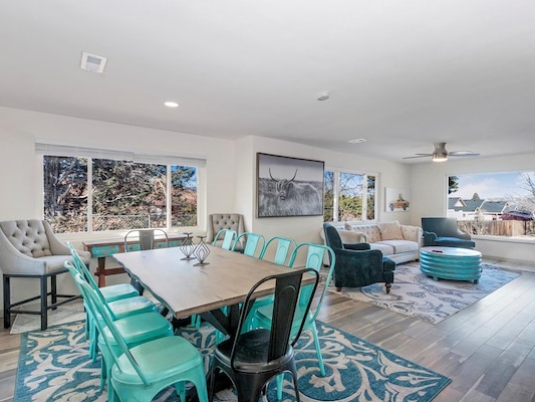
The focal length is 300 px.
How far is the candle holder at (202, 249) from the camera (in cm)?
283.4
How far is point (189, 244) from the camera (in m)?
3.004
